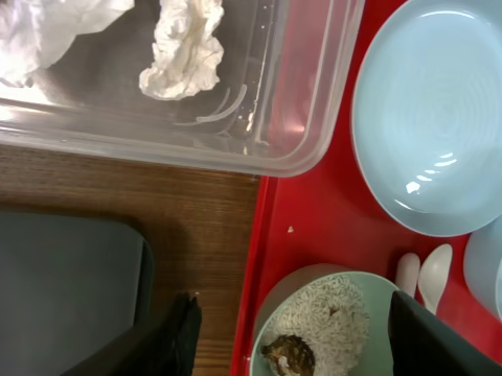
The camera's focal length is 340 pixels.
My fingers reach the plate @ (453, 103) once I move 13cm right, 2cm up and 20cm forward.
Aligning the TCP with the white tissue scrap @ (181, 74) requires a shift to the left.
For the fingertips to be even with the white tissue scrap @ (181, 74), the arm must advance 12cm.
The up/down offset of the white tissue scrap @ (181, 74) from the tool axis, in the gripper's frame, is 5cm up.
